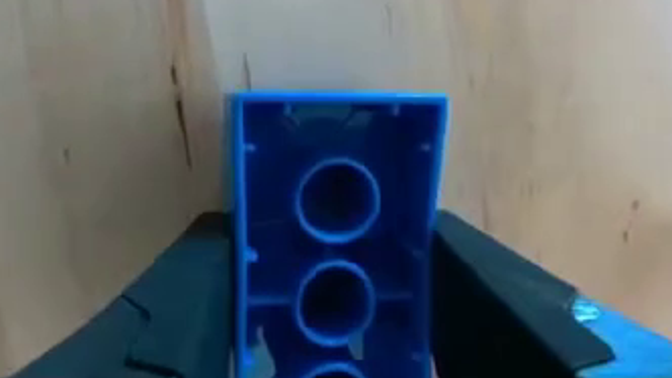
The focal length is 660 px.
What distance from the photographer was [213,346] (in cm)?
8.0

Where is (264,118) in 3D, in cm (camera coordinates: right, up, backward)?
(-1.1, 1.0, -9.6)

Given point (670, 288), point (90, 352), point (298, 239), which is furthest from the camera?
point (670, 288)

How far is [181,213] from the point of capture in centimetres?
11.1

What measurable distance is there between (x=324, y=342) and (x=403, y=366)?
1.5cm

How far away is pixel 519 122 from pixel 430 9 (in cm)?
2.7

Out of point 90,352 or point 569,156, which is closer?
point 90,352

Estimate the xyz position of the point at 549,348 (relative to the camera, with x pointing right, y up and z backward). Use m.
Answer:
(0.021, -0.016, -0.068)

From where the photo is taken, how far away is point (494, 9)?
0.12 m

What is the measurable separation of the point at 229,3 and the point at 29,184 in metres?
0.04

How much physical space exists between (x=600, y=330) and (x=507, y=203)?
0.06m

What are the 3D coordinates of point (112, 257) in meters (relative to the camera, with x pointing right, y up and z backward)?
(-0.038, -0.012, -0.110)

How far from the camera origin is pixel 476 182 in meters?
0.12

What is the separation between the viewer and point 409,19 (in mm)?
116

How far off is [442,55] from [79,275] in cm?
7.4

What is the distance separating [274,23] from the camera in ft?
0.36

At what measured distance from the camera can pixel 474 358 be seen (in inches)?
3.39

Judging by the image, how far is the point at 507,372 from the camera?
7.8cm

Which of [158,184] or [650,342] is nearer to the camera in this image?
[650,342]

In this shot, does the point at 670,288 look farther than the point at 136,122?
Yes

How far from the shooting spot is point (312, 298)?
0.10 metres

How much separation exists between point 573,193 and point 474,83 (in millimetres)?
30

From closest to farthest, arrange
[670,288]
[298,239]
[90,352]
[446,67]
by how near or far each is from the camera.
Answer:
[90,352] → [298,239] → [446,67] → [670,288]
